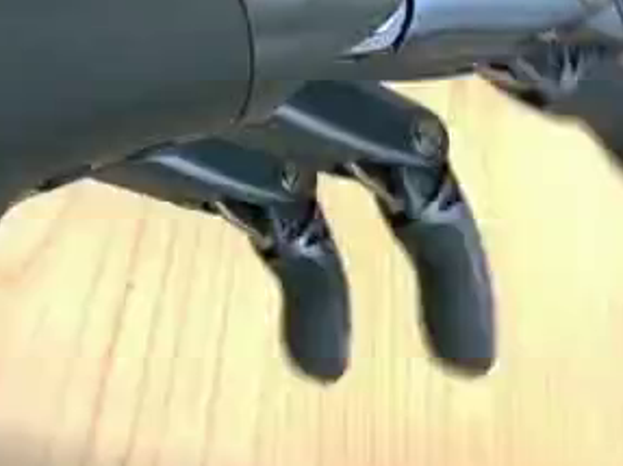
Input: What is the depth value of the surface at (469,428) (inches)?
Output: about 12.5 inches
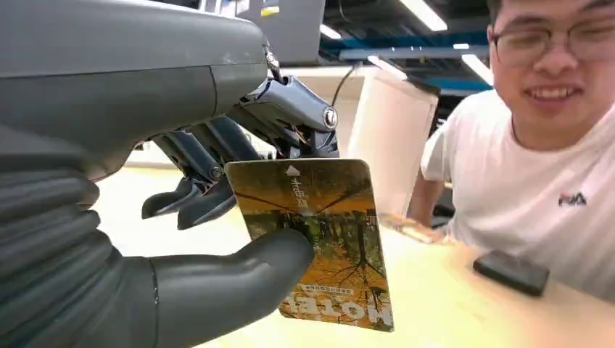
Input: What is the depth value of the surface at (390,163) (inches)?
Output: about 21.9 inches
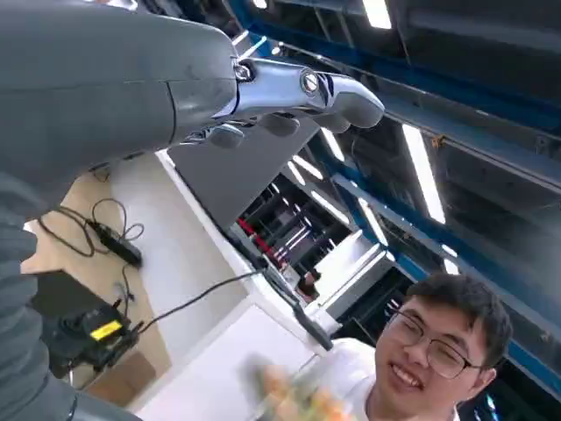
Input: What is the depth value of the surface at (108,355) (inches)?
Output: about 17.9 inches
